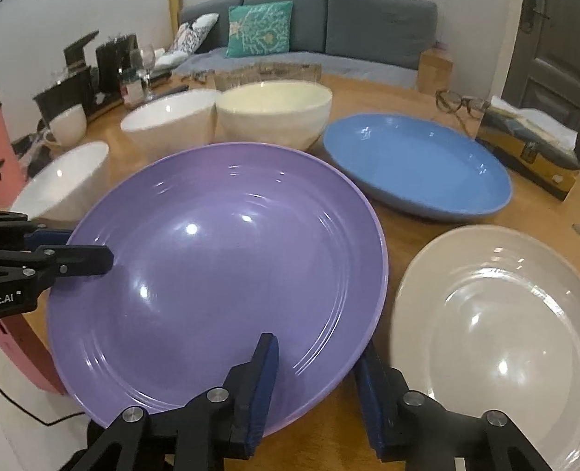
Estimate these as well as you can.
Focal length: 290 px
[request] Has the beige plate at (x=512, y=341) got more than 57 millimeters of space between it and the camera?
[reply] yep
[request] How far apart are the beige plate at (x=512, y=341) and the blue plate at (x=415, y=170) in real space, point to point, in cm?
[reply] 19.6
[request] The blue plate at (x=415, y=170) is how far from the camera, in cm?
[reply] 27.2
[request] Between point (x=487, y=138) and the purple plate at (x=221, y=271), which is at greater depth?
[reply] point (x=487, y=138)
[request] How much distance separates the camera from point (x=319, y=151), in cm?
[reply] 29.9
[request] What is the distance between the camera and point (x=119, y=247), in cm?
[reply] 17.4
